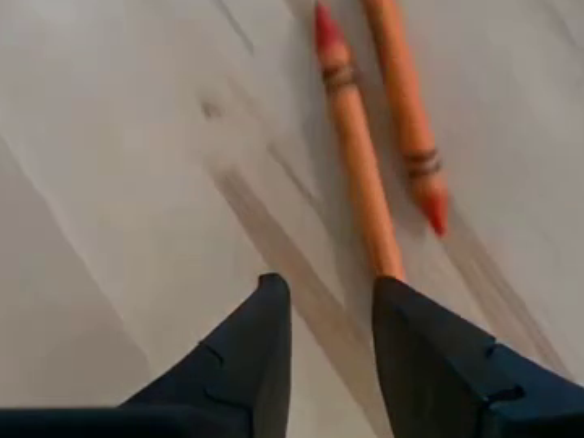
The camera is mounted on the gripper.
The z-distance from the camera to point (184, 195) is 0.141 meters.
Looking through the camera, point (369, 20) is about 0.135 meters away.
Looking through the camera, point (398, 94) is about 0.135 meters away.
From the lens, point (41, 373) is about 0.146 meters away.
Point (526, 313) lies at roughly 0.143 meters from the camera.
